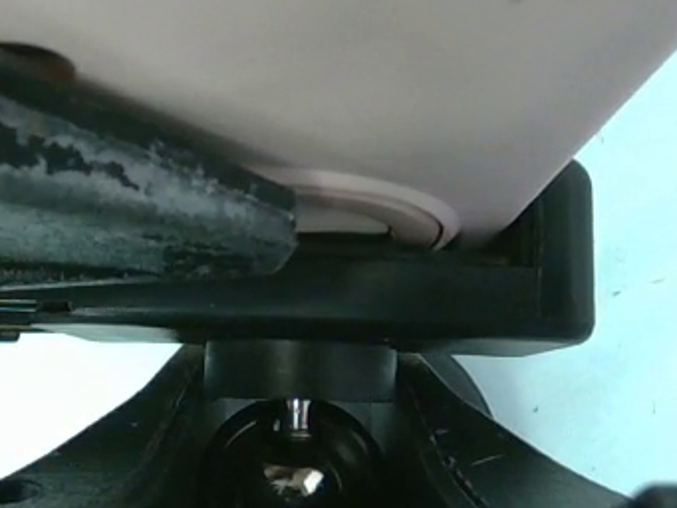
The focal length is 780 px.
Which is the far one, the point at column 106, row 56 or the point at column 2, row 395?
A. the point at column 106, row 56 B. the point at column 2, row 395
B
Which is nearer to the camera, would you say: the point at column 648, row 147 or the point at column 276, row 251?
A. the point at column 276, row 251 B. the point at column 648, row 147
A
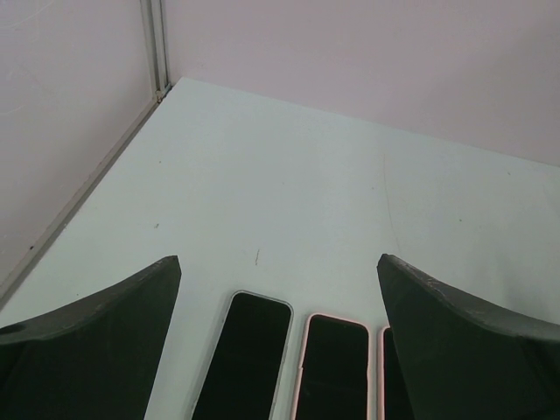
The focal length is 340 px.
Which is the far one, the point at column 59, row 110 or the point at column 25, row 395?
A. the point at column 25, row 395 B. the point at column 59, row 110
B
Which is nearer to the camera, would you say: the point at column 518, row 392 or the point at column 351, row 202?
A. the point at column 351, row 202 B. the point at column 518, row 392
B
